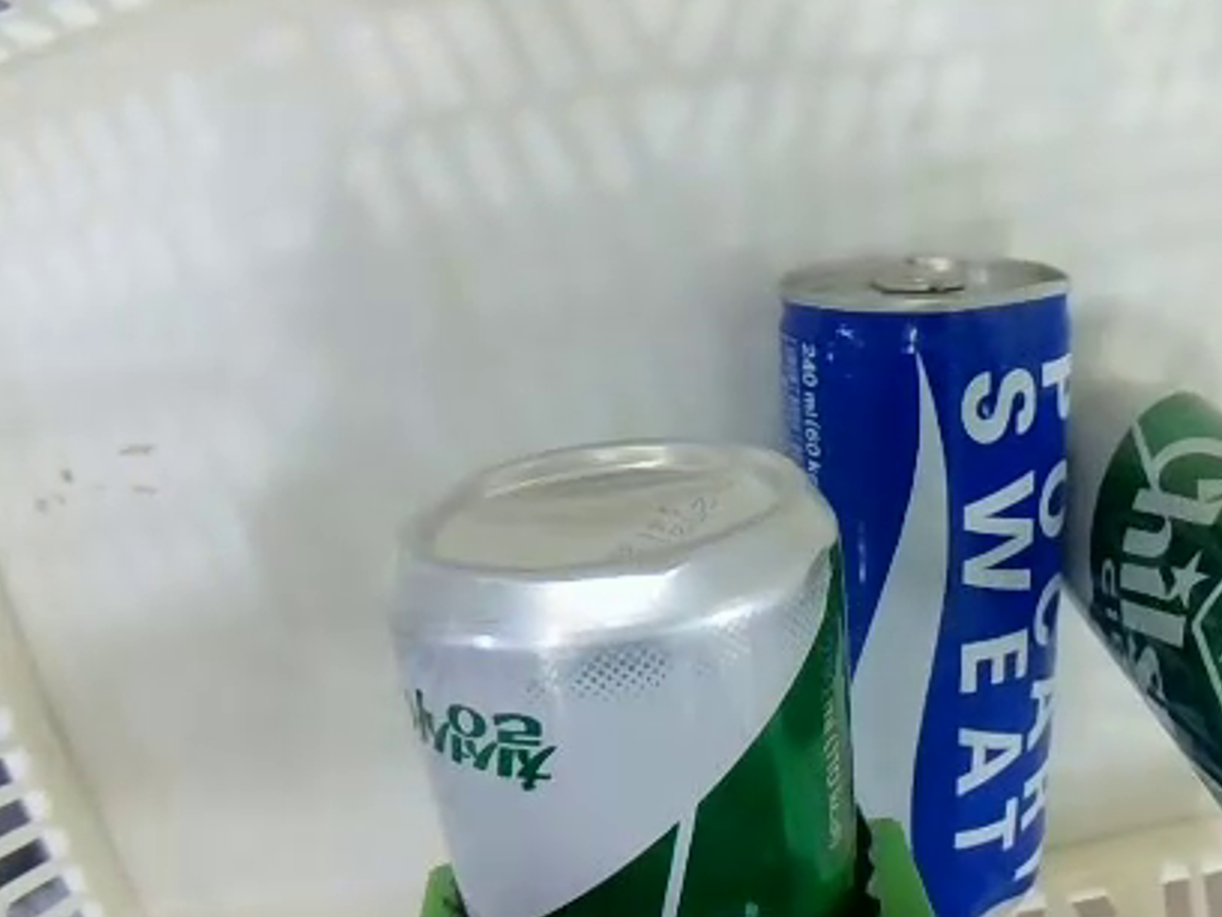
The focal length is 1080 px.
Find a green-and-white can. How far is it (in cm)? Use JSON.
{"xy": [642, 834], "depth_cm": 10.9}
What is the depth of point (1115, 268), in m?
0.208
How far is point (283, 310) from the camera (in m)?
0.207
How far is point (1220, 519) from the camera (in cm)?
16.3
